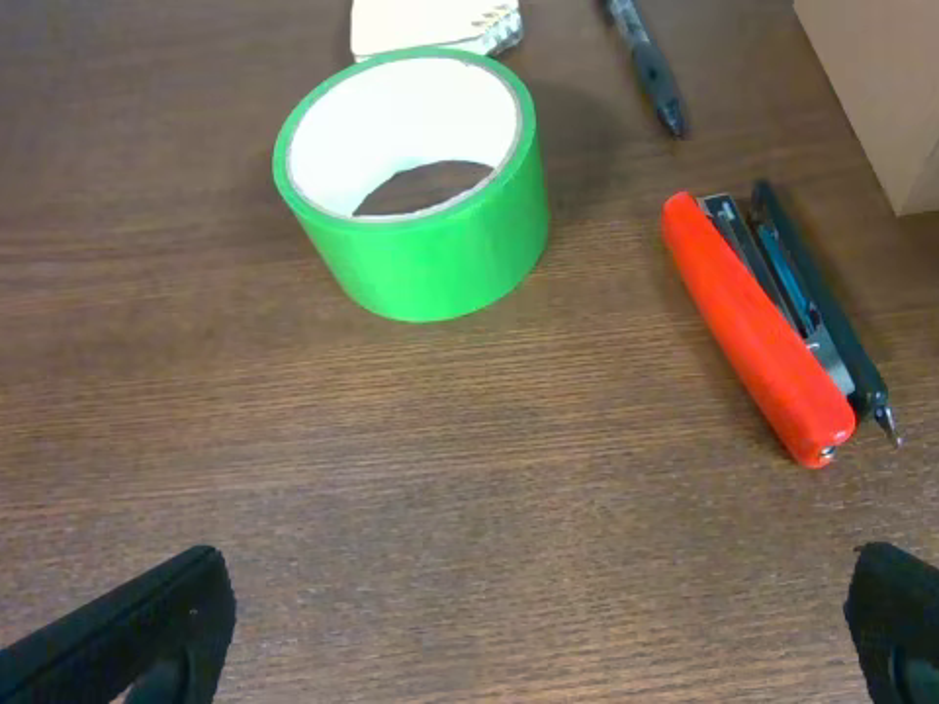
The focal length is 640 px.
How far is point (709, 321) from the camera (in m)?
0.211
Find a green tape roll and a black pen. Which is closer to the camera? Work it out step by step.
Green tape roll: at (427, 106), depth ≈ 24.6 cm
Black pen: at (650, 59), depth ≈ 28.3 cm
Depths: 24.6 < 28.3
Answer: green tape roll
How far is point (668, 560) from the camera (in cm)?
18.4
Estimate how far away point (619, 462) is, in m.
0.200
